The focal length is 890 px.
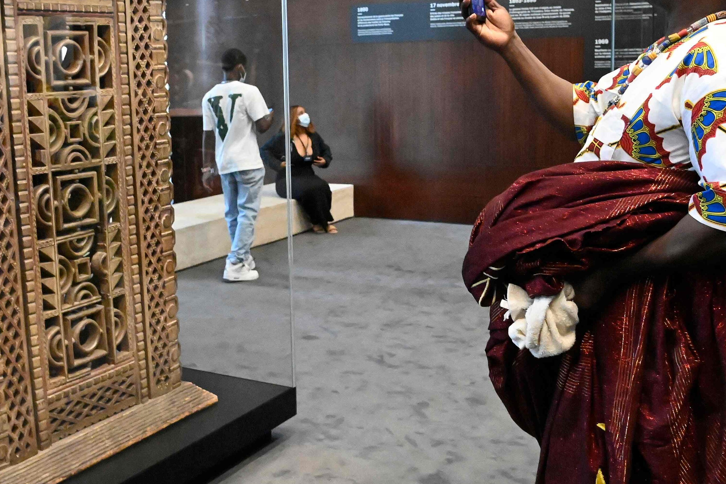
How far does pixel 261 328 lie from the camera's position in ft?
11.4

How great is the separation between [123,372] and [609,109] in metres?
1.87

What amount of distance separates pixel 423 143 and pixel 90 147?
558 cm

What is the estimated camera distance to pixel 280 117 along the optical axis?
3427 mm

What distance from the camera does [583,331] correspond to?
163cm

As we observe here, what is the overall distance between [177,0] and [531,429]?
6.59 ft

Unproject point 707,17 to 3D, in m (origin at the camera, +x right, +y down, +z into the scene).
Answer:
(0.60, -0.39, 1.60)

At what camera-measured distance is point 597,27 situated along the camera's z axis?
7.17 m

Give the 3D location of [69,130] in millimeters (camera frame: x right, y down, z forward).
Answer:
(-895, -342, 2654)

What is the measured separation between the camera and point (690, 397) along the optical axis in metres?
1.61

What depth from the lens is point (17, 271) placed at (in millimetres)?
2473

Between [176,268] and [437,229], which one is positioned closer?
[176,268]

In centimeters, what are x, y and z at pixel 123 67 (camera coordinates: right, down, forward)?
(-77, -56, 281)

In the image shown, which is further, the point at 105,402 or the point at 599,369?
the point at 105,402

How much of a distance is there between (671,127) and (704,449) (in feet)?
1.86

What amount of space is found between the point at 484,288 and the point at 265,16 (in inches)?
78.4

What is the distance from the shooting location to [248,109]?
11.0 feet

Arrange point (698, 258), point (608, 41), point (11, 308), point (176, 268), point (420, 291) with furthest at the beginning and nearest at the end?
point (608, 41), point (420, 291), point (176, 268), point (11, 308), point (698, 258)

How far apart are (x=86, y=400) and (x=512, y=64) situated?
1693 millimetres

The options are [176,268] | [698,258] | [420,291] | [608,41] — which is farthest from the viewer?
[608,41]

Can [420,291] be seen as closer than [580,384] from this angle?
No

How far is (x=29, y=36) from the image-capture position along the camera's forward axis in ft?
8.13

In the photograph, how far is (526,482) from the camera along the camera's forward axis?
10.3ft
